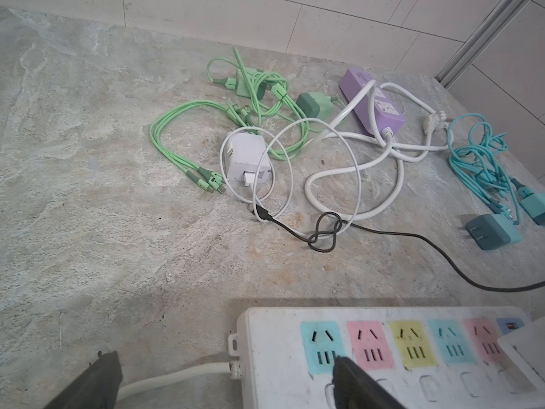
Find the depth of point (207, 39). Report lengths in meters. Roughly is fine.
0.52 meters.
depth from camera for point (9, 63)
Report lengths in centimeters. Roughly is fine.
28 centimeters.
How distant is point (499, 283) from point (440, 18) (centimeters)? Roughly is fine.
57 centimeters.
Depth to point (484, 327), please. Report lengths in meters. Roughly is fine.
0.27 meters.
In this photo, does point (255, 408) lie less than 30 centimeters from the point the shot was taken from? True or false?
True.
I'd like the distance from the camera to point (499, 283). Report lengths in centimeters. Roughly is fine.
37 centimeters.
